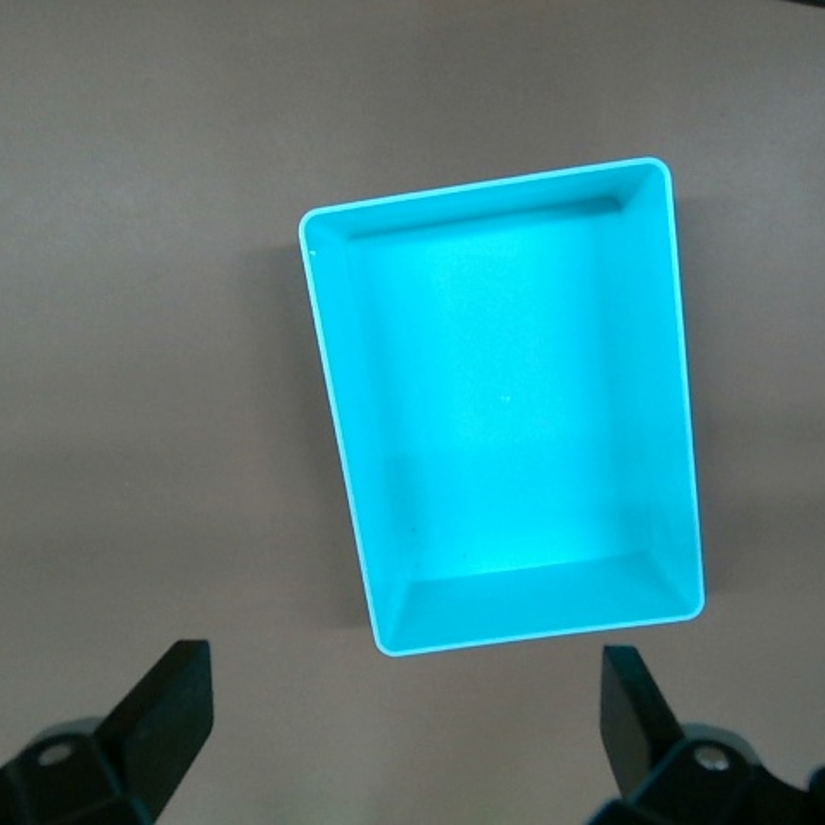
Robot, how far forward along the approach axis is the turquoise bin located at x=499, y=327 from your fingertips? No need to be exact. Tell me briefly.
Roughly 39 cm.
left or right of the jaws: the turquoise bin located at x=499, y=327
Tell me briefly.
The turquoise bin located at x=499, y=327? right.
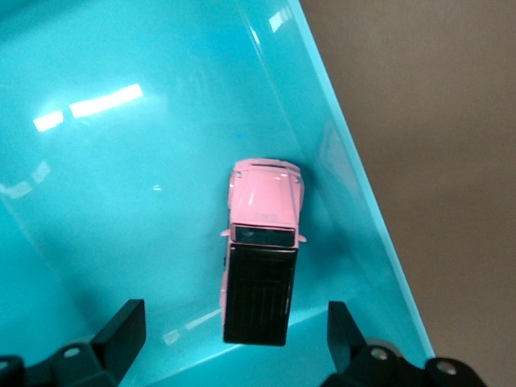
Robot, how far forward along the approach axis is the pink jeep toy located at x=266, y=185 from your fingertips? No need to be exact. Tell me briefly.
Roughly 5 cm.
left or right of the jaws: the turquoise bin located at x=135, y=101
Tell me briefly.
The turquoise bin located at x=135, y=101? left.
